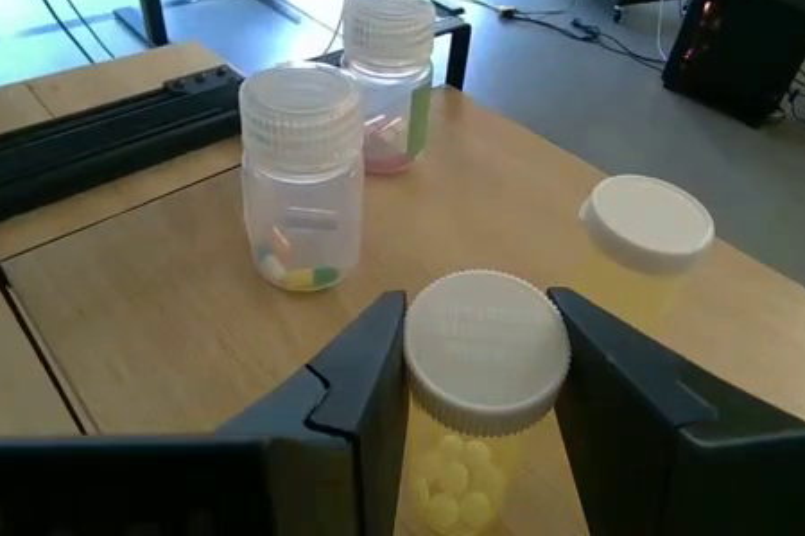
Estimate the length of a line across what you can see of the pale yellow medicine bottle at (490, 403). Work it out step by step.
Real size ≈ 2.0 cm
Edges: (413, 403), (553, 403)
Size in pixels = 553 − 413 = 140 px
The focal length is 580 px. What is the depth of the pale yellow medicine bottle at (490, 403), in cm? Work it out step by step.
Depth = focal length × real size / size in pixels = 580 × 2.0 / 140 = 8.3 cm
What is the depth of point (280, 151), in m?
0.15
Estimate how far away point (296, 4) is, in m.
2.88
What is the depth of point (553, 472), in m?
0.14
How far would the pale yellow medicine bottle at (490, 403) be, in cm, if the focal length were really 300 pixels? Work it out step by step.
Depth = focal length × real size / size in pixels = 300 × 2.0 / 140 = 4.3 cm
